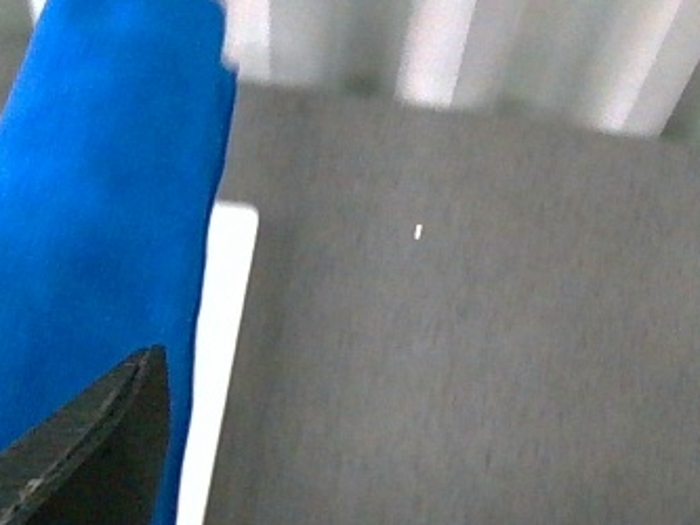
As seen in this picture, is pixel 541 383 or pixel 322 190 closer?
pixel 541 383

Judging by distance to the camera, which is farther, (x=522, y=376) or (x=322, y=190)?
(x=322, y=190)

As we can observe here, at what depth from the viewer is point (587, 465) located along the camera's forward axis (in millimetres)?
459

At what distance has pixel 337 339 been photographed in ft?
1.641

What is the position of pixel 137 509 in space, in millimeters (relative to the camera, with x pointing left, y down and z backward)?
(23, 27, -96)

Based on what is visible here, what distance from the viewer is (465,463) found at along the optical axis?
454mm

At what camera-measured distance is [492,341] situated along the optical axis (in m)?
0.511

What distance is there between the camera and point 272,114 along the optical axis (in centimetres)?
63.3

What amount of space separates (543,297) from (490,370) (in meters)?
0.073

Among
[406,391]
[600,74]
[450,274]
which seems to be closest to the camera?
[406,391]

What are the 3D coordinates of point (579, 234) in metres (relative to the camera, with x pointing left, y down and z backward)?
(-0.162, -0.020, -0.580)

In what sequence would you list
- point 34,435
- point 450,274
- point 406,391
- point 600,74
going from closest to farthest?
point 34,435
point 406,391
point 450,274
point 600,74

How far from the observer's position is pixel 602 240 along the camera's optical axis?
57.7cm

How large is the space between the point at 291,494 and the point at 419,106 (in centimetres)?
33.3

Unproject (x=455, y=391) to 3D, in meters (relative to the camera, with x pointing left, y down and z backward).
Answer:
(-0.061, 0.074, -0.484)

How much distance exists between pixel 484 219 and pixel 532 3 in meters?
0.155

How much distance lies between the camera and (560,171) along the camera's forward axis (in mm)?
624

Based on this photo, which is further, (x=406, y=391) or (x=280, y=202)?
(x=280, y=202)

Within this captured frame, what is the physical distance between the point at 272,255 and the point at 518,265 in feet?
0.529

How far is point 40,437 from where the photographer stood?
0.280 feet

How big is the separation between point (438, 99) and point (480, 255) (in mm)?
133

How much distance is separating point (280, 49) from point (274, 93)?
2.16 inches

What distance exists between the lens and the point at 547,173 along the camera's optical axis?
2.037 ft
